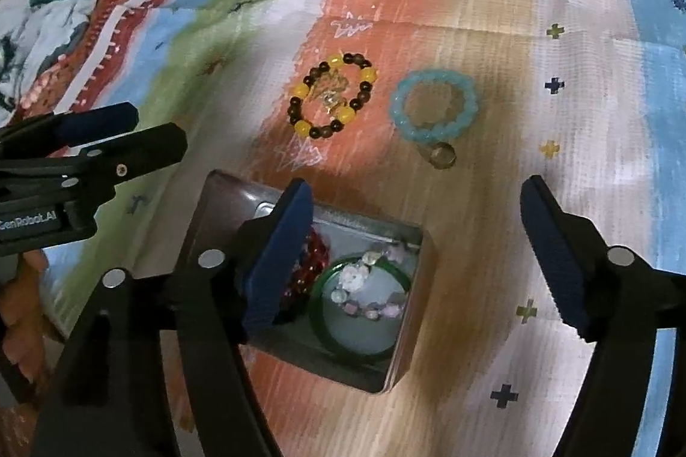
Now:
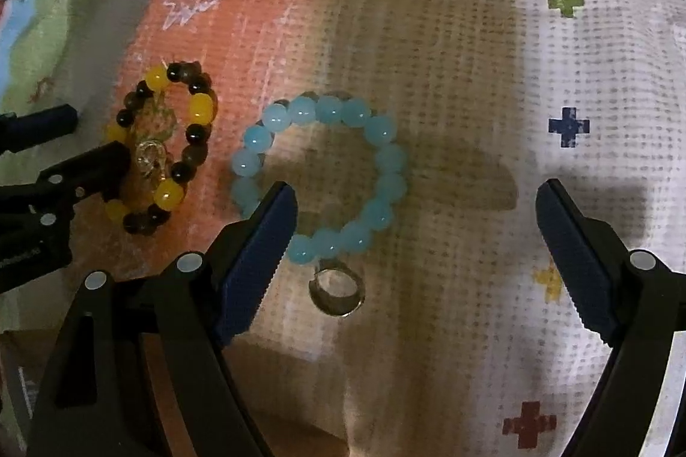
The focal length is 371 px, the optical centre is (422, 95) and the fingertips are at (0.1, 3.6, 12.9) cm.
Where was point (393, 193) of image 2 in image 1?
[472, 109]
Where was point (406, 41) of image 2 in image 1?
[477, 47]
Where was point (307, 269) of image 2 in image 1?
[426, 147]
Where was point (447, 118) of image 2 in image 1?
[498, 79]
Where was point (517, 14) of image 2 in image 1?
[531, 36]
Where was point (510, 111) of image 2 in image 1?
[527, 77]
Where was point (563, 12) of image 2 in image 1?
[553, 36]
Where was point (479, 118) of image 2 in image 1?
[513, 78]
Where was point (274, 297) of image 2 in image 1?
[407, 161]
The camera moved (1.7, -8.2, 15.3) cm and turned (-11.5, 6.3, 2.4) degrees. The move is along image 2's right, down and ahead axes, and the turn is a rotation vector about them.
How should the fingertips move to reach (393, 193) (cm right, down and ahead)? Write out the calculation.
Match in image 1: (472, 109)
Lens distortion: small
Without the rotation = (472, 109) rotated by (11.5, -6.3, -2.4) degrees = (430, 33)
Shift in y = 33 − 193 = -160 px
Pixels from centre = 33 − 95 = -62 px
Depth = (focal length × move down − pixels from centre × move ahead) / shift = (371 × (-8.2) − (-62) × 15.3) / (-160) = (-3042.2 − (-948.6)) / (-160) = -2093.6 / (-160) = 13.1 cm
Right of the camera = (x − centre x) × depth / focal length = (393 − 422) × 13.1 / 371 = -1.0 cm
Down from the camera = (y − centre y) × depth / focal length = (193 − 95) × 13.1 / 371 = 3.5 cm
From the fingertips = (right, down, depth) − fingertips = (-1.0, 3.5, 13.1) − (0.1, 3.6, 12.9) = (-1.1, -0.1, 0.2) cm
Between the fingers? yes
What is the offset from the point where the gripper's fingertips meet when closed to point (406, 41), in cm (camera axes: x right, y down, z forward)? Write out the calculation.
Match in image 1: (477, 47)
Lens distortion: small
Without the rotation = (477, 47) rotated by (11.5, -6.3, -2.4) degrees = (434, -32)
Shift in y = -32 − 41 = -73 px
Pixels from centre = -32 − 95 = -127 px
Depth = (focal length × move down − pixels from centre × move ahead) / shift = (371 × (-8.2) − (-127) × 15.3) / (-73) = (-3042.2 − (-1943.1)) / (-73) = -1099.1 / (-73) = 15.1 cm
Right of the camera = (x − centre x) × depth / focal length = (406 − 422) × 15.1 / 371 = -0.7 cm
Down from the camera = (y − centre y) × depth / focal length = (41 − 95) × 15.1 / 371 = -2.2 cm
From the fingertips = (right, down, depth) − fingertips = (-0.7, -2.2, 15.1) − (0.1, 3.6, 12.9) = (-0.8, -5.8, 2.2) cm
Between the fingers? no
